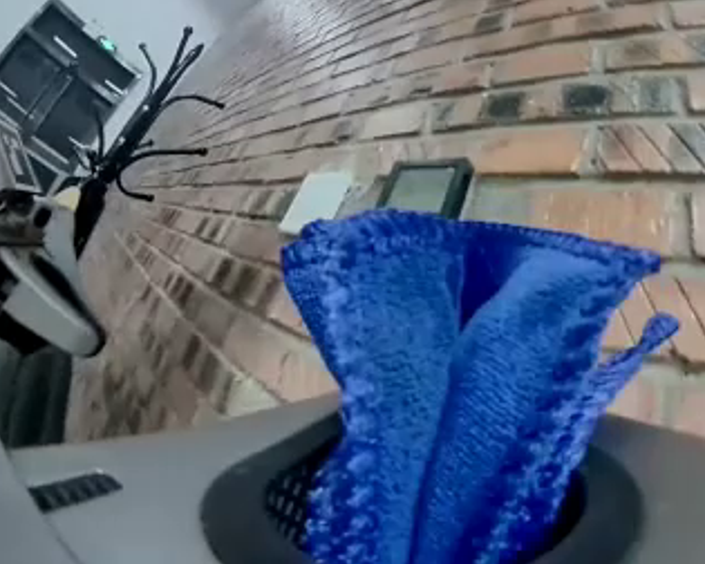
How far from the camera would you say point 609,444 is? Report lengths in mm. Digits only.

63

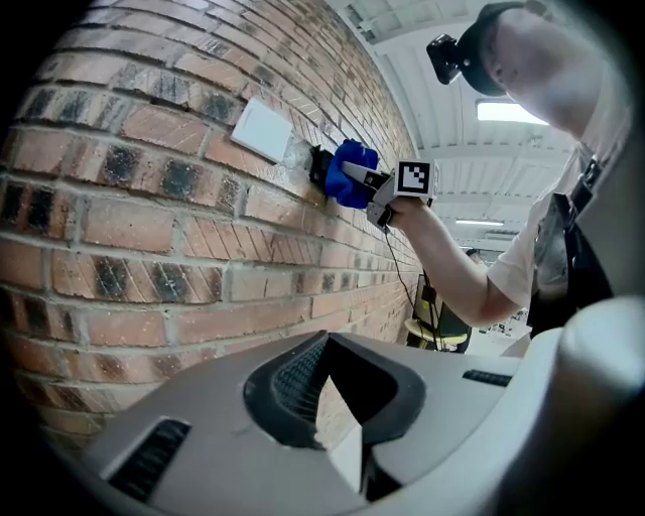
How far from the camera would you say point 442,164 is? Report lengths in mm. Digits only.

1754

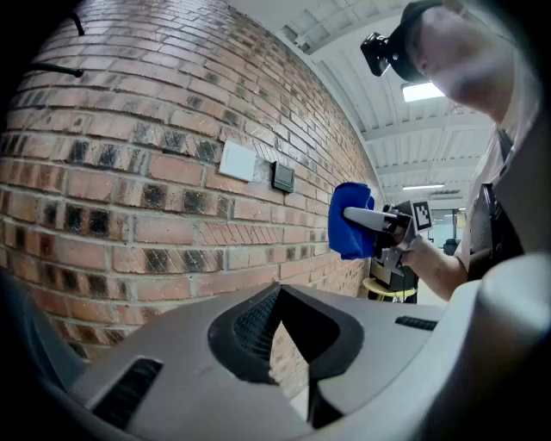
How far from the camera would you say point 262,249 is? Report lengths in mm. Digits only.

361

